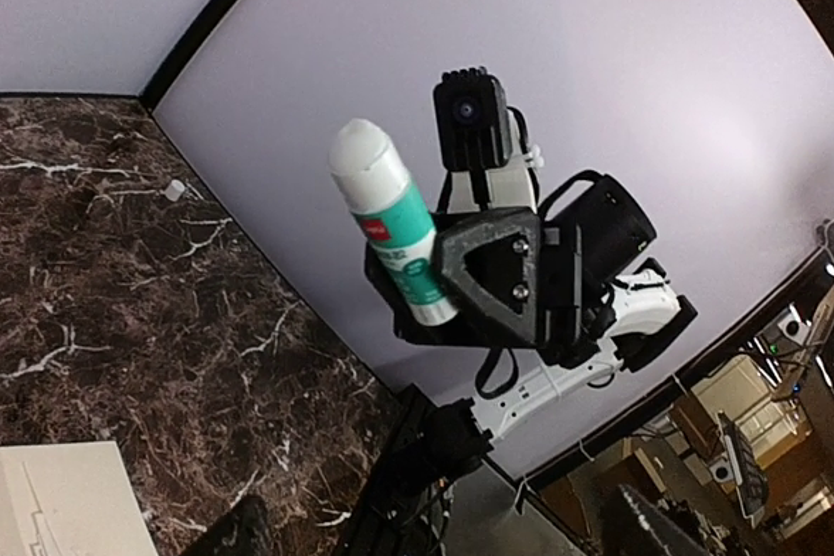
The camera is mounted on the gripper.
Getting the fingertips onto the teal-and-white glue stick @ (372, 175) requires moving twenty millimetres left, fifty-two millimetres up and seventy-nine millimetres forward.
